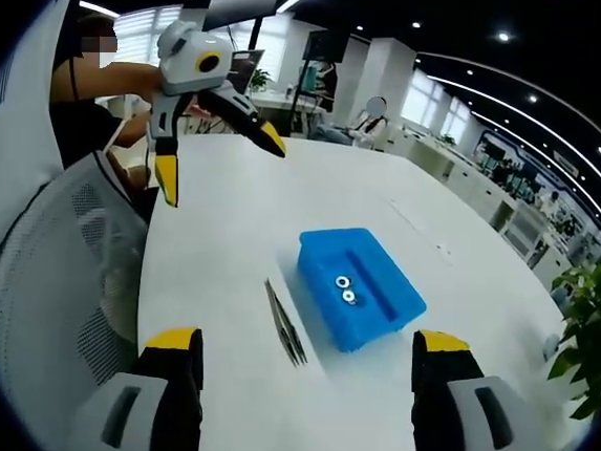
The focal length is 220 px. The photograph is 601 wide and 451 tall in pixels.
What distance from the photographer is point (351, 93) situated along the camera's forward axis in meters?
4.156

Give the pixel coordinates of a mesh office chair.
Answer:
(58, 261)

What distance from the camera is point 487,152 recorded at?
11.593 feet

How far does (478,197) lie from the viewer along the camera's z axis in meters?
1.884

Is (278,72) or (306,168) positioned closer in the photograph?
(306,168)

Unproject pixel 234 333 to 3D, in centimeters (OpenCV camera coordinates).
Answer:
(-7.5, 11.9, 22.0)

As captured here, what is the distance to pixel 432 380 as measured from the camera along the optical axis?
0.057 meters

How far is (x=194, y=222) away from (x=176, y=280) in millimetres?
124

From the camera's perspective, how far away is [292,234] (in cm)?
38.4

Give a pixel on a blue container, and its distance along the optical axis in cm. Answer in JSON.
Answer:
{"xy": [360, 283], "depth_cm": 32.1}

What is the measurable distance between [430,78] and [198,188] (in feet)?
19.959

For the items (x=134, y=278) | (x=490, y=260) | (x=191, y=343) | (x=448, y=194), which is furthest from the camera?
(x=448, y=194)

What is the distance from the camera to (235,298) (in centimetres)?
25.8

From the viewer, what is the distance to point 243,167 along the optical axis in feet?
1.843

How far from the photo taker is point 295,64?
134.70 inches

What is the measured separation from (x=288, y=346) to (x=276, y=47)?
15.104 feet

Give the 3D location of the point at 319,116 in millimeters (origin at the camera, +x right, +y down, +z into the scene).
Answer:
(212, -1294, 2413)

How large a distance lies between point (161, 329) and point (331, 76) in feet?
7.528

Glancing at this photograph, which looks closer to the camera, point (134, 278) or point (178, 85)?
point (178, 85)
